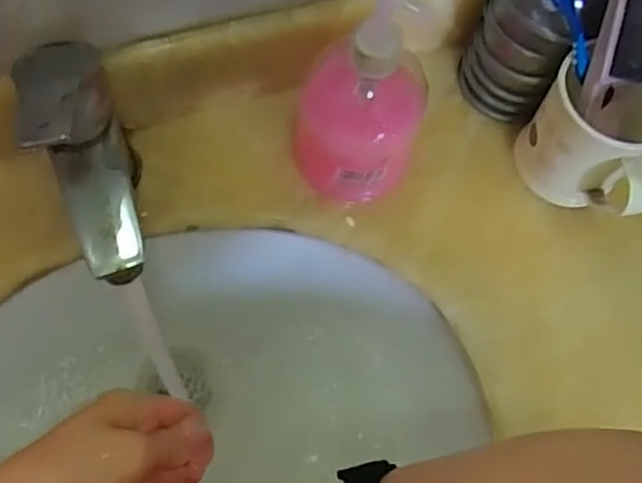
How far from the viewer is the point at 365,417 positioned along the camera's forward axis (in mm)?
532

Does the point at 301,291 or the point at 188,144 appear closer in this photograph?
the point at 188,144

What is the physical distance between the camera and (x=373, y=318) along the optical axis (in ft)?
1.75

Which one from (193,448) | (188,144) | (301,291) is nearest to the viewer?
(193,448)

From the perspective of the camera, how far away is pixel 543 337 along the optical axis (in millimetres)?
464

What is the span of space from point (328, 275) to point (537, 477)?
279 mm

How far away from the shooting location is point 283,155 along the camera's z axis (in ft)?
1.62

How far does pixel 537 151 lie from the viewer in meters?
0.47

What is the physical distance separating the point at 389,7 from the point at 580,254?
0.760 ft

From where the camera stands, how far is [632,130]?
1.528 ft

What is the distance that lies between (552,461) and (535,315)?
19.4cm

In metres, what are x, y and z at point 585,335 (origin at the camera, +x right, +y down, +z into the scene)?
(0.184, 0.065, 0.463)

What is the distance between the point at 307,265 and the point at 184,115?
6.01 inches

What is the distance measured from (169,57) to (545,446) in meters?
0.33

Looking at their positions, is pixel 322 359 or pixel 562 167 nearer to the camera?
pixel 562 167

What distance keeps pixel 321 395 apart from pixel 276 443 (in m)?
0.05

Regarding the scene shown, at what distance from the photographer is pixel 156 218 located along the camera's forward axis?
47.6 centimetres

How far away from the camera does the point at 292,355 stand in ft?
1.78

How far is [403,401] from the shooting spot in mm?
529

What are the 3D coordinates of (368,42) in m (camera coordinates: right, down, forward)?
(0.027, -0.114, 0.383)

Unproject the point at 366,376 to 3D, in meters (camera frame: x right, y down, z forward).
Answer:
(0.037, 0.109, 0.534)

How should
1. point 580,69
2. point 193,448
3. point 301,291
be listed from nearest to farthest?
1. point 193,448
2. point 580,69
3. point 301,291
